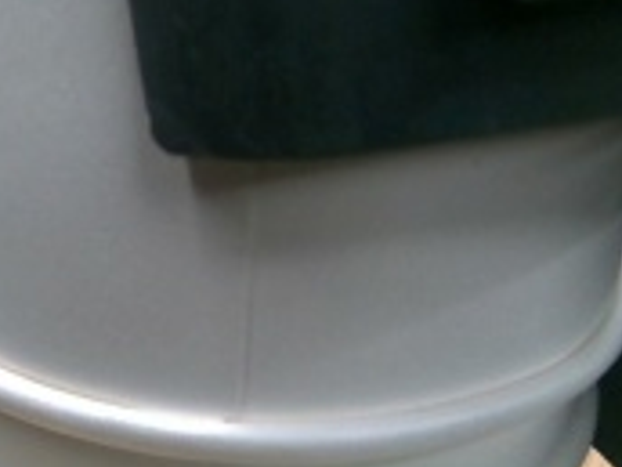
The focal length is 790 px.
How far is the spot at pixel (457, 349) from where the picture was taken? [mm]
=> 64 millimetres.
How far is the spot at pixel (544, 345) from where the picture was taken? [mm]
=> 70 millimetres.
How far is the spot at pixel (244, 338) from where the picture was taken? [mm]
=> 58 millimetres.
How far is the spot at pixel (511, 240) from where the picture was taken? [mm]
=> 63 millimetres.
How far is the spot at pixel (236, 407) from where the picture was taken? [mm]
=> 60 millimetres.
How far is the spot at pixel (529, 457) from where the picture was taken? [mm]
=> 75 millimetres.
